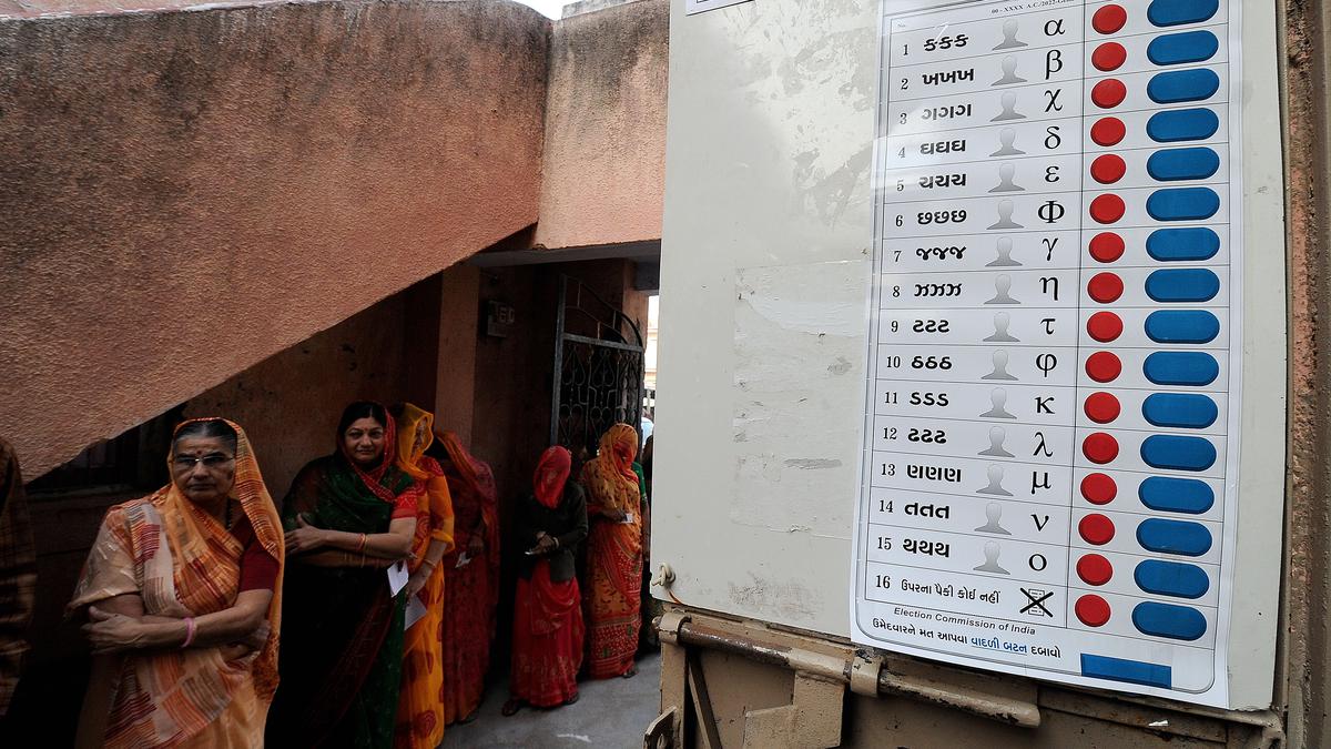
Is the gap between the camera and the woman in queue at pixel <186, 603> smaller than 1m?
1: No 2: Yes
1: No
Is the gap between the camera and the metal gate at pixel <592, 370> smaller than 10m?
1: Yes 2: No
1: Yes
Is the gap between the camera and point <158, 159> smaller than 5.1m?
1: Yes 2: No
1: Yes
Is the gap between the camera and point <1150, 16> smaller than 0.65m?
1: No 2: Yes
1: No
Is the gap between the camera and point <1134, 249> smaller than 0.5m?
1: No 2: Yes
1: No
Is the gap between the camera and point <719, 240> smaller than 1m?
1: No 2: Yes
1: No
How far do you reckon point <1134, 249> is from point <1150, 16>?
1: 0.39m 2: 0.23m
1: 0.39m
how far away is the woman in queue at pixel <186, 603> from the metal gate at pixel <592, 370>
1: 5.84m 2: 0.63m 3: 1.33m 4: 2.79m
4: 2.79m
